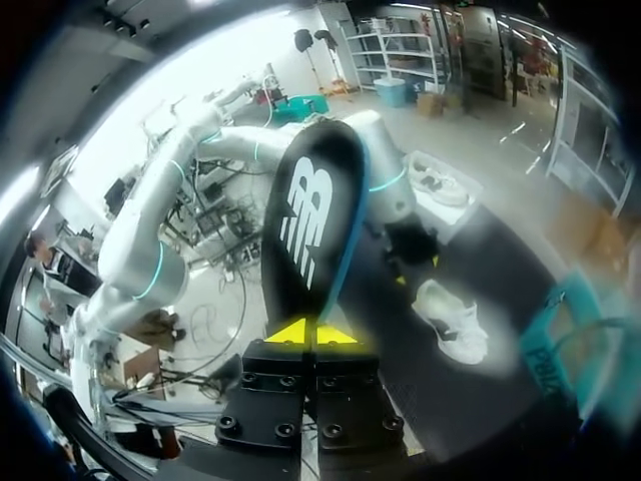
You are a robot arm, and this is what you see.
Q1. Tell me the distance between the camera and the shoe at (454, 323).
A1. 41.3 cm

Q2. What distance separates the shoe at (454, 323) from pixel (287, 91)?
A2. 469.0 cm

Q3. Please tell me the depth of pixel (177, 337) as seen from the camera.
A3. 165.2 cm

Q4. Tell me by how much pixel (287, 91) is farther from the camera than pixel (403, 303).
A4. 299.4 cm

